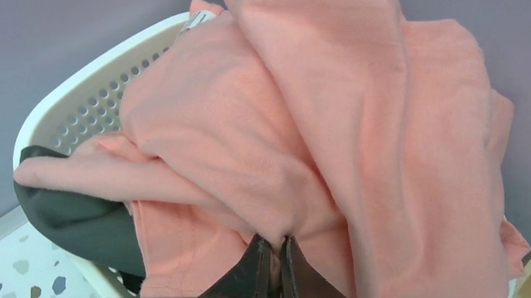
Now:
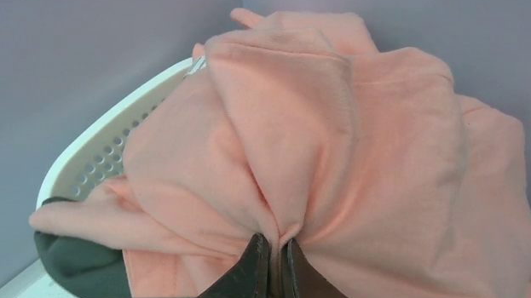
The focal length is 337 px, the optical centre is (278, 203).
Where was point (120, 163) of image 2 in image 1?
[105, 116]
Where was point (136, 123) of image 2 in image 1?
[125, 76]
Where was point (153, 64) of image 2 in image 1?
[145, 14]
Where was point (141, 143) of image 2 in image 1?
[144, 91]
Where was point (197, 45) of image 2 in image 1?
out of view
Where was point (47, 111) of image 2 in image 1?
[26, 52]
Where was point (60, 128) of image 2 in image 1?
[39, 73]
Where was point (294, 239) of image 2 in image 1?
moved
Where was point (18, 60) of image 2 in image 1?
out of view
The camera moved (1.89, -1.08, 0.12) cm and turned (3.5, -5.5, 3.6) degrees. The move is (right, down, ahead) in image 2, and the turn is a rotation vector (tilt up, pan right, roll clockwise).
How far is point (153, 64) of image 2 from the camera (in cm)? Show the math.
In image 1: (145, 14)
Lens distortion: small
Corrected for the turn = (145, 14) rotated by (-3.5, 5.5, -3.6) degrees = (174, 53)
Shift in x = 174 - 153 = 21 px
Pixels from centre = 174 - 278 = -104 px
Depth = (focal length × move right - pixels from centre × move ahead) / shift = (337 × 1.89 - (-104) × 0.12) / 21 = (636.93 - (-12.48)) / 21 = 649.41 / 21 = 30.9 cm
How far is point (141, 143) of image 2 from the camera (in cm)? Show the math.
In image 1: (144, 91)
Lens distortion: small
Corrected for the turn = (144, 91) rotated by (-3.5, 5.5, -3.6) degrees = (176, 124)
Shift in x = 176 - 141 = 35 px
Pixels from centre = 176 - 278 = -102 px
Depth = (focal length × move right - pixels from centre × move ahead) / shift = (337 × 1.89 - (-102) × 0.12) / 35 = (636.93 - (-12.24)) / 35 = 649.17 / 35 = 18.5 cm
